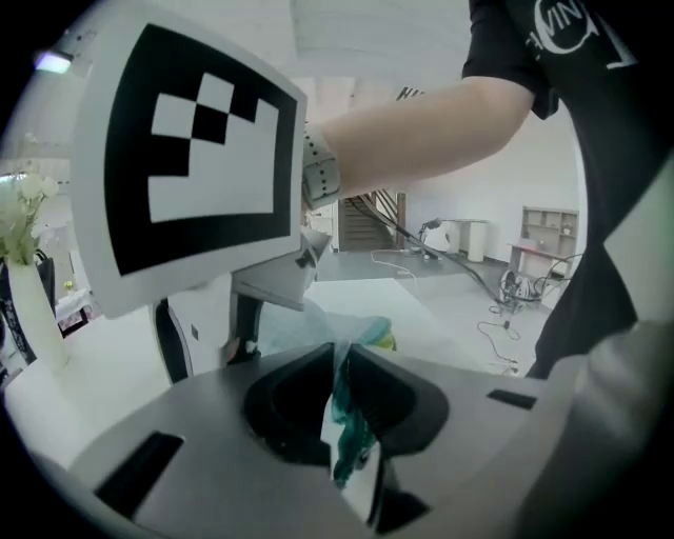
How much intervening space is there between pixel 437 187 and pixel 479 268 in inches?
84.39

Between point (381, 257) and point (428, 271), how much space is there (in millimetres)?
940

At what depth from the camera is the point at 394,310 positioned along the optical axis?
26.3 cm

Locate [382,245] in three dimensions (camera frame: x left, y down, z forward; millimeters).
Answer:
(-1034, -543, 3760)

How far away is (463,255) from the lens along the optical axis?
2654mm

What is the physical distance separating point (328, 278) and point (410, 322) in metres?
1.81

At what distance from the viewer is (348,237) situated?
3.77 m

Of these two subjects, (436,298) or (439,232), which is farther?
(439,232)

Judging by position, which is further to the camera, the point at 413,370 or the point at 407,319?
the point at 407,319

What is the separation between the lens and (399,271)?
215.4cm

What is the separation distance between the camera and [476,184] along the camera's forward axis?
2.10 metres

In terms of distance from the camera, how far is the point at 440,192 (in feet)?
10.03

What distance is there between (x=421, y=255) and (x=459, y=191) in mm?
1532

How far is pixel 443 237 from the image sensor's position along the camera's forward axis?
2398mm

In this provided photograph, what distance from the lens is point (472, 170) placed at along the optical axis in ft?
6.86

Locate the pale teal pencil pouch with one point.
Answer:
(349, 430)

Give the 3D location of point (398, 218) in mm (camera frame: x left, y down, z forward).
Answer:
(-1306, -1114, 3354)

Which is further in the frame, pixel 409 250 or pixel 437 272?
pixel 409 250
